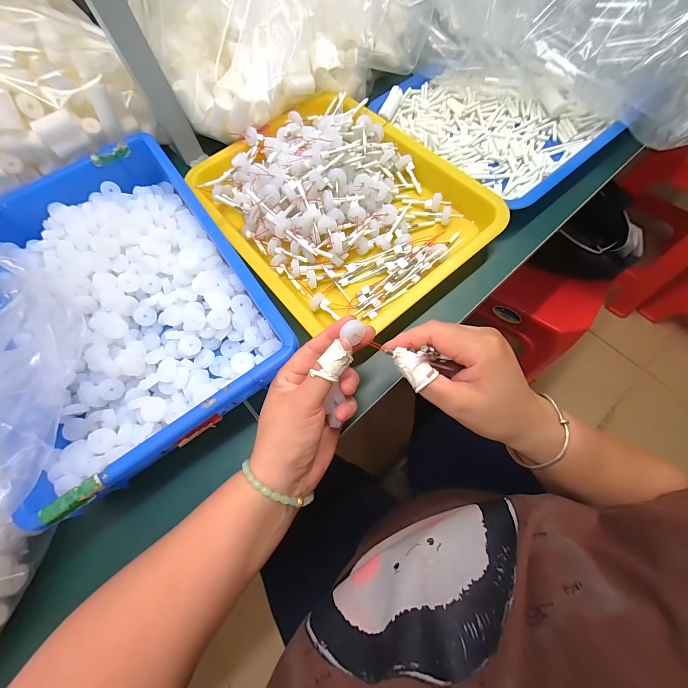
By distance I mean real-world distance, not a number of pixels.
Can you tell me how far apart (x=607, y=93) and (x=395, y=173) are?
0.28 meters

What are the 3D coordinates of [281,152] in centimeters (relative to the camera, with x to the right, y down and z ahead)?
(-7.3, -22.3, 35.6)

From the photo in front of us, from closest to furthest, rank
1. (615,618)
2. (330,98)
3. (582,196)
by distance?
(615,618), (582,196), (330,98)

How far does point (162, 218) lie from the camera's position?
349 millimetres

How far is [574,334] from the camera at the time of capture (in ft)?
1.89

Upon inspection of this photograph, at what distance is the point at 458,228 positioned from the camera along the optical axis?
36.4 centimetres

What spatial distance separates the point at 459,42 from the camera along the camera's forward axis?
1.381 feet

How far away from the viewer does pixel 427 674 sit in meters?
0.17

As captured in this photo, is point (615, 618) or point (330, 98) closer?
point (615, 618)

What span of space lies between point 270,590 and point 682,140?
804 mm

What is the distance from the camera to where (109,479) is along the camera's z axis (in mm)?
234

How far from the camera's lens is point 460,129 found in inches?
16.77

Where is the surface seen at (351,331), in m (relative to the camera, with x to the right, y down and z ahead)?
(0.006, -0.010, 0.240)

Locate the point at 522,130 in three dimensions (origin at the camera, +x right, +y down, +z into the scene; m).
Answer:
(0.245, -0.293, 0.419)

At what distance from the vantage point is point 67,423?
295mm

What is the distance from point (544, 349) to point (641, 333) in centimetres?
70.1

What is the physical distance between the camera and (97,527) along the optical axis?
28.1 centimetres

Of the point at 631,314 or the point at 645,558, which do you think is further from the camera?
the point at 631,314

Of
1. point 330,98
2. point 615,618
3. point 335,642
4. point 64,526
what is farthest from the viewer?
point 330,98

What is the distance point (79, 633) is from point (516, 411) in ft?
1.07

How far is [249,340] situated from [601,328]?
124.6cm

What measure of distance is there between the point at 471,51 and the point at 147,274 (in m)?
0.51

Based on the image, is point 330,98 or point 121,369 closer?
point 121,369
